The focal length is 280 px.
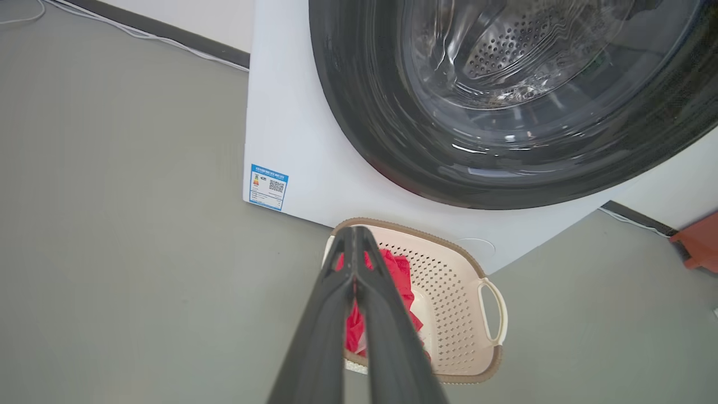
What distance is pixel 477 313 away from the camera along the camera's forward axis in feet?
1.598

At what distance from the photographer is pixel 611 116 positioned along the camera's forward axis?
36.5 centimetres

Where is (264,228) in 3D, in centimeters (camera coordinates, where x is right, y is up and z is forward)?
(-19.6, -3.2, 57.4)

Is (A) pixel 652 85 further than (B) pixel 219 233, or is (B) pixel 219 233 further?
(B) pixel 219 233

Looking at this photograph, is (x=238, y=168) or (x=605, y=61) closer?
(x=605, y=61)

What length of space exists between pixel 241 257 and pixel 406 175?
343 millimetres

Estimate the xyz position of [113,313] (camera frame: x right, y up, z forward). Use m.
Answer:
(-0.365, -0.150, 0.395)

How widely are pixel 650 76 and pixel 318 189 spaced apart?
20.45 inches

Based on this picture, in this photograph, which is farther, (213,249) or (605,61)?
(213,249)

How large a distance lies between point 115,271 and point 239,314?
0.681 feet

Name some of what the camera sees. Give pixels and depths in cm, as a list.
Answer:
- basket (457,314): 52.5 cm

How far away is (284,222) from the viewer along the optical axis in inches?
23.67

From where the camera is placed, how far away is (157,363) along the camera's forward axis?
382 millimetres

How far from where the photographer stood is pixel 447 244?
51.1 centimetres

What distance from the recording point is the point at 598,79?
1.159 feet

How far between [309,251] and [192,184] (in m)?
0.282

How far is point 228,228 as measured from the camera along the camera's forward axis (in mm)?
545

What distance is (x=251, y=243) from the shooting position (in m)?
0.546
